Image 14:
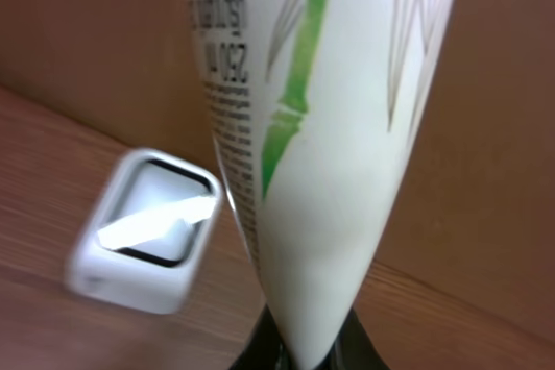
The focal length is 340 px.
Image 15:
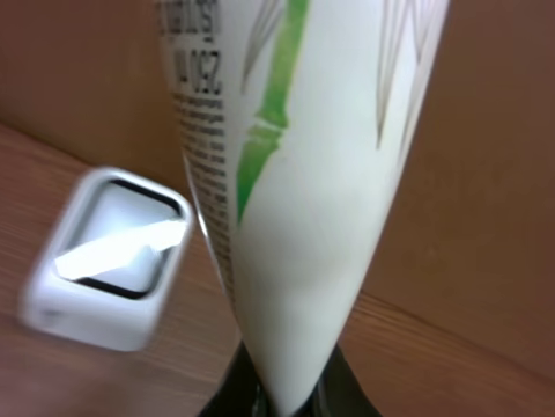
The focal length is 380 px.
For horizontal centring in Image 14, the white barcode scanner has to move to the right.
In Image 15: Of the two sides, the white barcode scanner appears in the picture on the left.
